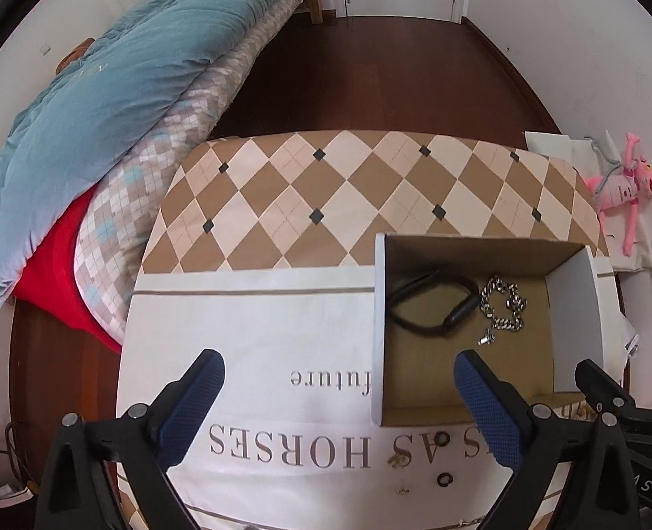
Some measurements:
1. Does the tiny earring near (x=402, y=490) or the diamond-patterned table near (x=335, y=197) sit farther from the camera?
diamond-patterned table
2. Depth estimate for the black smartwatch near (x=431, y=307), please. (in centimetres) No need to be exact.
22
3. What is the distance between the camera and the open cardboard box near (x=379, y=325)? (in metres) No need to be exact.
0.16
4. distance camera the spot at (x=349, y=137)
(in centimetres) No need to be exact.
31
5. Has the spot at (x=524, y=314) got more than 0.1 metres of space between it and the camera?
Yep.
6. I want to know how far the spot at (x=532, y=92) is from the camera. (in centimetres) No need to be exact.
86
